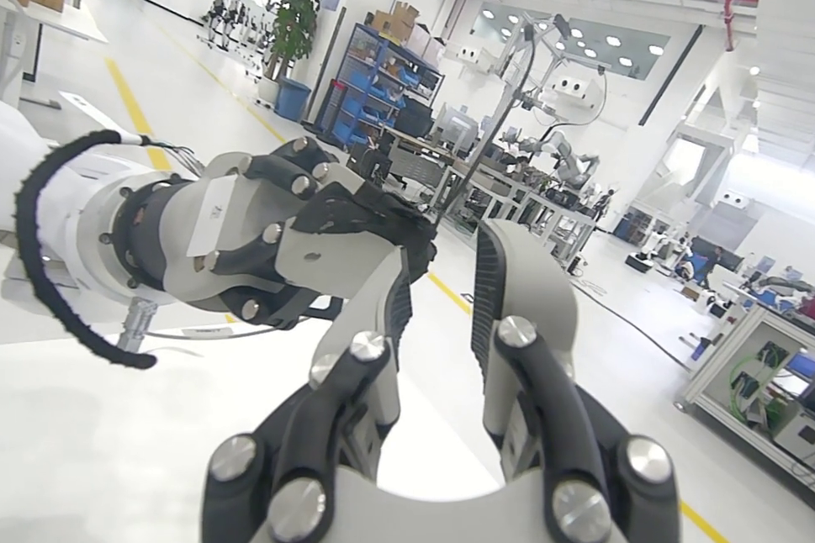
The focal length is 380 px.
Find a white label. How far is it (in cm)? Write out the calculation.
Position in the image: (216, 198)
Endpoints: (199, 255), (223, 176)
Span in pixels = √((223 - 199)² + (255 - 176)²) = 83 px
True span ≈ 3.9 cm
Depth = focal length · true span / span in pixels = 380 · 3.9 / 83 = 17.9 cm
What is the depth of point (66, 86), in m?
2.647
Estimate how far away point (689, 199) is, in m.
6.122
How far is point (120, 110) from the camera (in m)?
2.739
